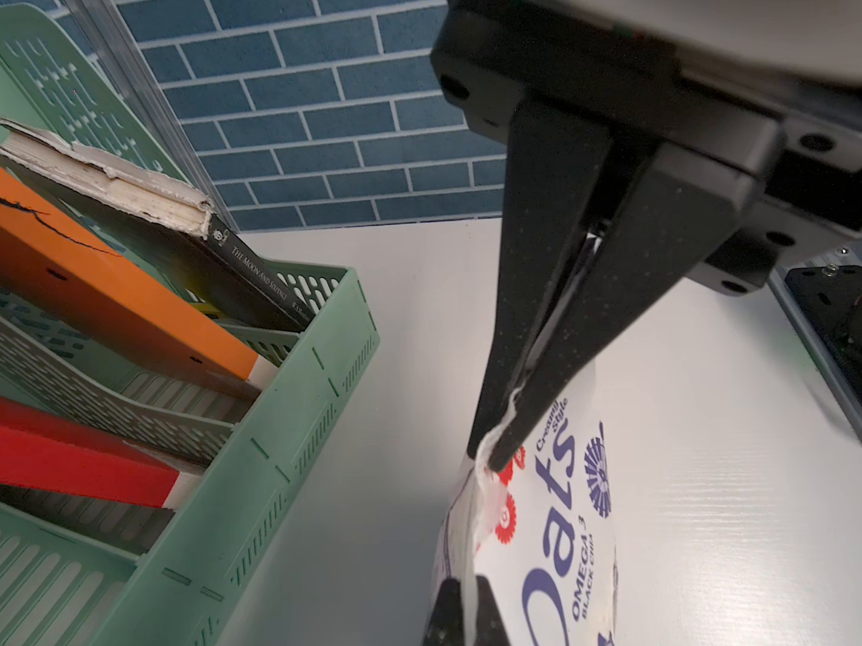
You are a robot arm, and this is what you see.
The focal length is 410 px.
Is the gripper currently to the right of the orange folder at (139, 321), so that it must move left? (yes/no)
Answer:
Yes
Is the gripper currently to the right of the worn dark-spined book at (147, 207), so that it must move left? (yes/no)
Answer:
Yes
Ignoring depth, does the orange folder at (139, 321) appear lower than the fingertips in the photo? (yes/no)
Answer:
No
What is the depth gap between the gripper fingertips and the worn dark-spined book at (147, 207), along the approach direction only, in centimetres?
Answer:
About 16.7 centimetres
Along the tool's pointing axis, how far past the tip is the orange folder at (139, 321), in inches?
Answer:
About 5.6 inches
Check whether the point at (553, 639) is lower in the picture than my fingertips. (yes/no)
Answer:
Yes
